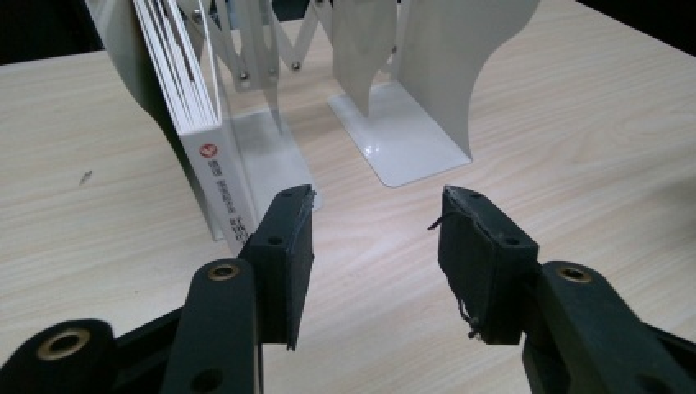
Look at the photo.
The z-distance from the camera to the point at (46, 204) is 26.8 centimetres.
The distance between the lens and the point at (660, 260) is 25.3 centimetres.
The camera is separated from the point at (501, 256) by 7.4 centimetres.
